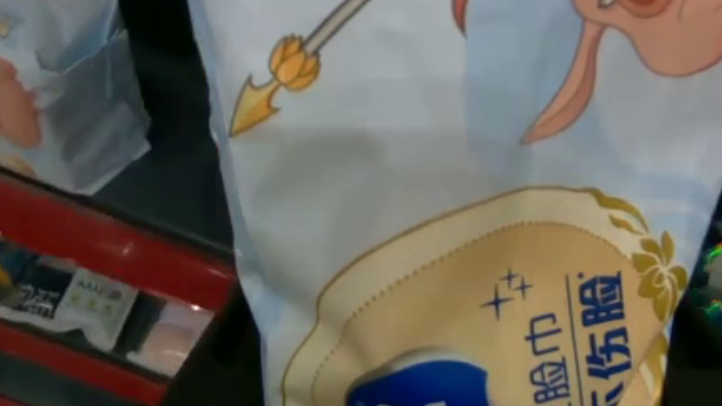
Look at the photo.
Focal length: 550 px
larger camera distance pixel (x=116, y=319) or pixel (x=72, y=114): Pixel (x=116, y=319)
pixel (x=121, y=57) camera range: 297 millimeters
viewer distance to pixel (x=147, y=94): 390 millimeters
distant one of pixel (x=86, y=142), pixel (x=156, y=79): Pixel (x=156, y=79)
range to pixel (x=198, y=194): 357 millimeters
